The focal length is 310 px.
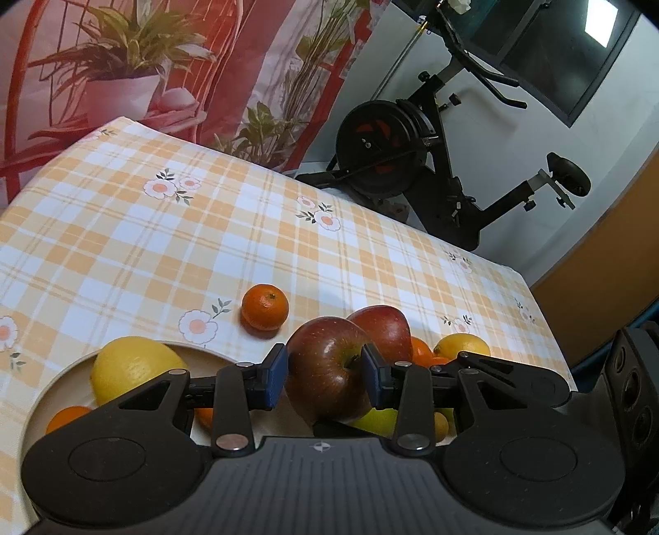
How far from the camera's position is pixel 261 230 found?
0.33m

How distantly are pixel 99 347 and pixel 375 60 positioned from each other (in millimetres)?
1592

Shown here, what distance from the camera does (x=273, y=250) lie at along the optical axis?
0.32m

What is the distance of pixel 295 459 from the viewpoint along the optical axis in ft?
0.18

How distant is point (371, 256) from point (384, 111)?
3.657 ft

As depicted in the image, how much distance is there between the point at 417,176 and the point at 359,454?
1369 mm

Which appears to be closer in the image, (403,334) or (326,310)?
(403,334)

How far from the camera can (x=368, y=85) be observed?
1345mm

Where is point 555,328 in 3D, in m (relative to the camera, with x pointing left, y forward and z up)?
(-0.744, 0.764, -0.160)

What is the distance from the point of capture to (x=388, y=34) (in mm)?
1115

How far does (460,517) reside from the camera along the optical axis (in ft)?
0.12

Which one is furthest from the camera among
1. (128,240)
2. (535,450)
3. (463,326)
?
(463,326)

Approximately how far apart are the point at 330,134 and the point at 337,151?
4.35 inches

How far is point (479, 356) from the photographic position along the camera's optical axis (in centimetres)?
19.0

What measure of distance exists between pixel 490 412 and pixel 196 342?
0.20 m

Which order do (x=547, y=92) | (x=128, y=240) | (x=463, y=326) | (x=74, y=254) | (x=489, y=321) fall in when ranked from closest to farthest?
(x=74, y=254) < (x=128, y=240) < (x=463, y=326) < (x=489, y=321) < (x=547, y=92)

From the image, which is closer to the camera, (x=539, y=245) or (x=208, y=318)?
(x=208, y=318)

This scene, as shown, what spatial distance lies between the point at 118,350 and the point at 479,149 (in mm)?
1551

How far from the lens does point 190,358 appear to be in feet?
0.60

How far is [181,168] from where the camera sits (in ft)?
1.10

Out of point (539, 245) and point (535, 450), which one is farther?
point (539, 245)

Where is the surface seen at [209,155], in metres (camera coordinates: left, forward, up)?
(0.158, 0.385, 0.171)

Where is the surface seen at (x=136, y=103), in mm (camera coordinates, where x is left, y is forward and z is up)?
(310, 383, 292)
